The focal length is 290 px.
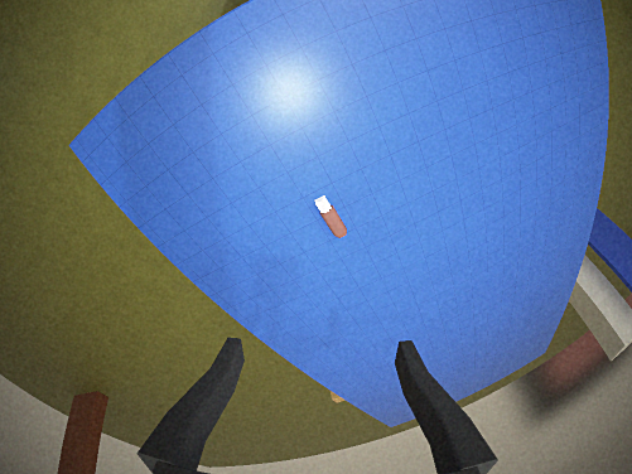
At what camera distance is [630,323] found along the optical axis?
84.4cm

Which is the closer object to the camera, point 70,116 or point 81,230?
point 70,116

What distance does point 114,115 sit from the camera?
22.1cm

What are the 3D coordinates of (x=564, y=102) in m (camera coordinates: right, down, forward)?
(0.333, -0.177, 0.265)

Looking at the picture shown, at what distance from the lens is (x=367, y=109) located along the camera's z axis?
0.850ft

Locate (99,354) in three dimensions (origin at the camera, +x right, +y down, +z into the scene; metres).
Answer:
(-1.480, 0.818, 1.525)

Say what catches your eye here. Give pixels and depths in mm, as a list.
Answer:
- plug (331, 217): 316 mm

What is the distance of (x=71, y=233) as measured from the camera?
964 millimetres

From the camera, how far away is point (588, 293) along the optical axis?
110.1 cm

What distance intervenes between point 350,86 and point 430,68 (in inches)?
3.32

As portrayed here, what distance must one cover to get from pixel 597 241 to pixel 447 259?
1.434 meters

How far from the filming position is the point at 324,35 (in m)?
0.212

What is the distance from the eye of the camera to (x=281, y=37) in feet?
0.685

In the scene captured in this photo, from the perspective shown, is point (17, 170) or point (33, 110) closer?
point (33, 110)

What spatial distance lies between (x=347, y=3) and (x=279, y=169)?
0.567 ft

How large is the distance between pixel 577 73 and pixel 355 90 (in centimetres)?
32.4

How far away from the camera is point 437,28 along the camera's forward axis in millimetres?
213

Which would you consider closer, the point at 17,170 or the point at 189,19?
the point at 189,19
